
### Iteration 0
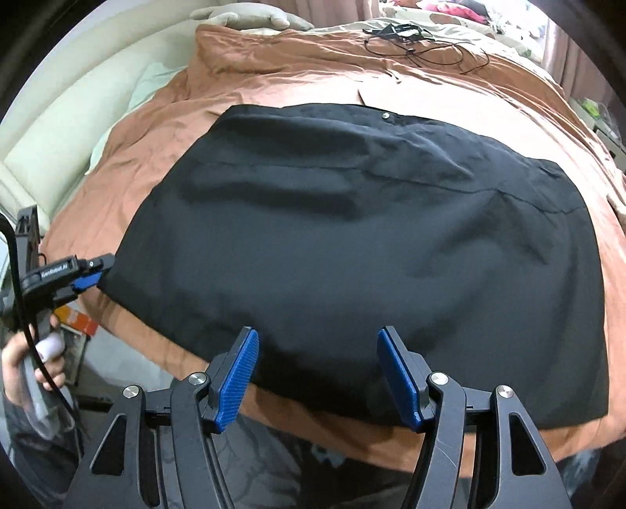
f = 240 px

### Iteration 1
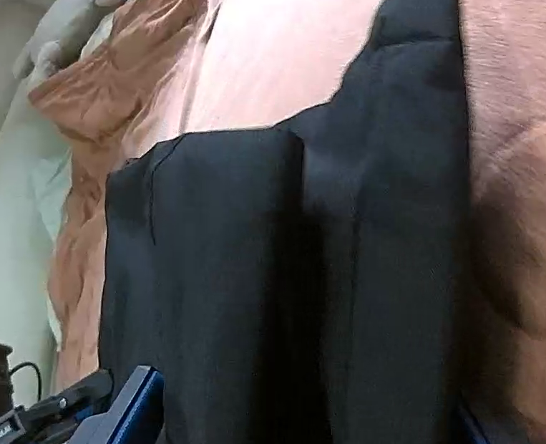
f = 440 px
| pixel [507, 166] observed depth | 10 cm. |
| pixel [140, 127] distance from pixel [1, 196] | 85 cm. |
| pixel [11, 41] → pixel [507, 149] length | 192 cm. |

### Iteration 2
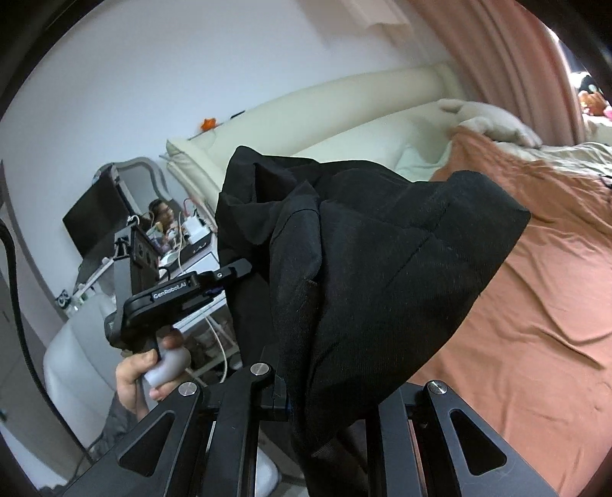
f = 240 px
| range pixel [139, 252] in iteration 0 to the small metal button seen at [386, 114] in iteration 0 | 37 cm. |
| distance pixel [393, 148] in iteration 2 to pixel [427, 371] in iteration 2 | 107 cm. |
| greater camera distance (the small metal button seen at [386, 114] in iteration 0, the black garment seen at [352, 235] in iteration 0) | The small metal button. |
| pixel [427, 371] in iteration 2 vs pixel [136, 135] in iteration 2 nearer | Pixel [427, 371] in iteration 2. |
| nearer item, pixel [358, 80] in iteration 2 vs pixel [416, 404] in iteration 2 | Pixel [416, 404] in iteration 2. |
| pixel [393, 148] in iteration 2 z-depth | 103 cm. |
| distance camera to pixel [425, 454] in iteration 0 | 5 cm. |
